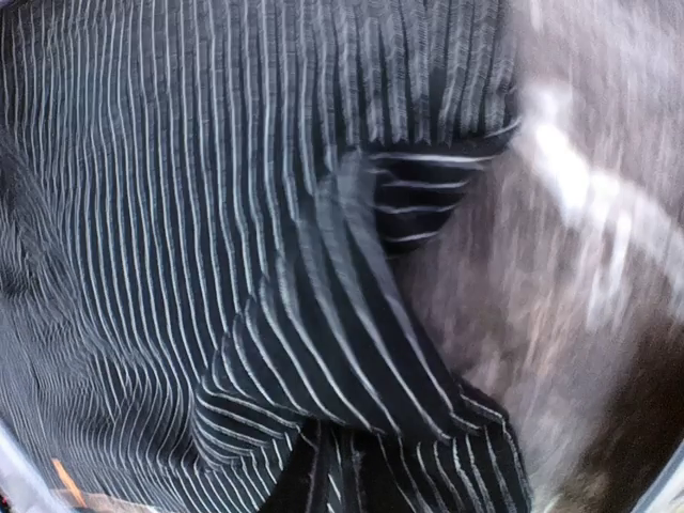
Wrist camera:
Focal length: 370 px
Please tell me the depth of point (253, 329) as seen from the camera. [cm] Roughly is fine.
9 centimeters
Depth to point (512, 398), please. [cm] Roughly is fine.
8 centimeters
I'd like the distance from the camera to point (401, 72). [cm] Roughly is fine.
7 centimeters
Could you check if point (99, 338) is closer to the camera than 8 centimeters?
no
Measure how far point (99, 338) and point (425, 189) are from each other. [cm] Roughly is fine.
13 centimeters
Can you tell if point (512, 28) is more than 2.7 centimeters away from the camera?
yes
